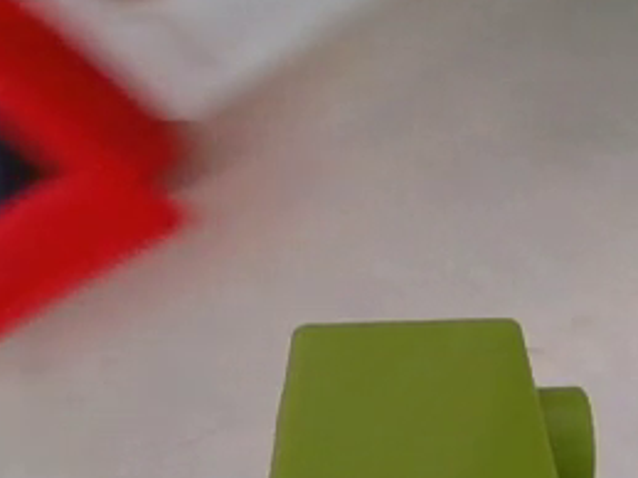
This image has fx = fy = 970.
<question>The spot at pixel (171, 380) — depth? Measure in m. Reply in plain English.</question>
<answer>Approximately 0.274 meters.</answer>
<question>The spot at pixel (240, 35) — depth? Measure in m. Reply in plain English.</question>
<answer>Approximately 0.219 meters.</answer>
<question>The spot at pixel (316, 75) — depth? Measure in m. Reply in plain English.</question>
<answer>Approximately 0.251 meters.</answer>
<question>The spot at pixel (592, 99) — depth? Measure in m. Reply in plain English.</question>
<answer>Approximately 0.216 meters.</answer>
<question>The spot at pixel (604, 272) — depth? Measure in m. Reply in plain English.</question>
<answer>Approximately 0.215 meters.</answer>
